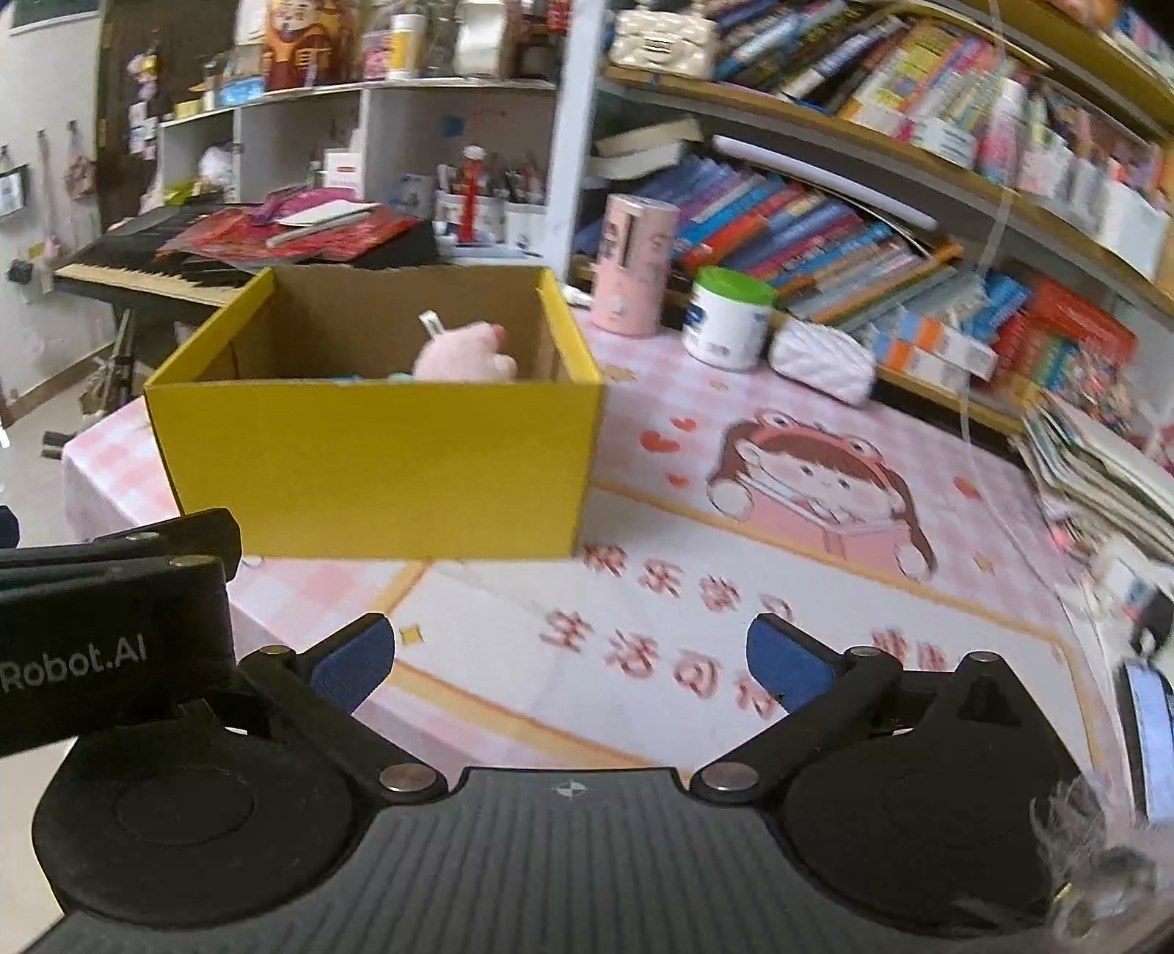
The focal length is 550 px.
Input: The green lid and the pink plush toy: which is further from the camera? Reply in plain English.
Output: The green lid lies farther out.
Input: Let's figure out how wide the pink cylinder is. Reply in plain English.
Output: 0.086 m, roughly.
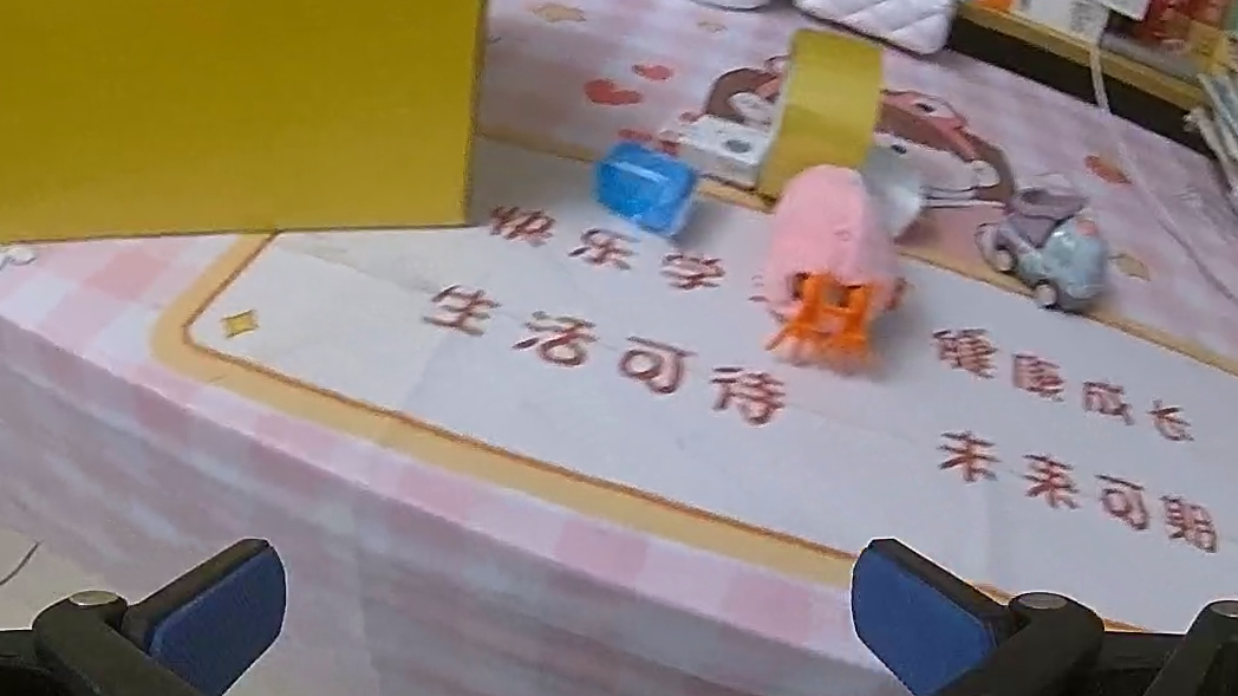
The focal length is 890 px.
Input: The yellow cardboard box and the small grey toy car: which is further from the camera? Reply in plain English.
Output: The small grey toy car lies farther out.
Input: Let's figure out how wide the blue toy @ (646, 188) is. Reply in plain English.
Output: 0.047 m, roughly.
